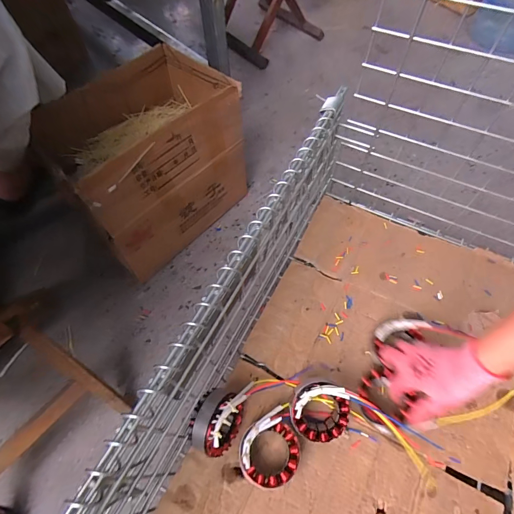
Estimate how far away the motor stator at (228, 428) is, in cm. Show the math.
Edges: (216, 388), (216, 457)
Physical span ≈ 9.9 cm
Apparent span = 457 − 388 = 69 px
Focal length ≈ 330 px
Depth = focal length × physical span ÷ apparent span = 330 × 9.9 ÷ 69 = 47.3 cm
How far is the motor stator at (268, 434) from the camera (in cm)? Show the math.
Edges: (274, 407), (273, 489)
Physical span ≈ 12.1 cm
Apparent span = √((274 − 273)² + (489 − 407)²) = 82 px
Depth = focal length × physical span ÷ apparent span = 330 × 12.1 ÷ 82 = 48.7 cm
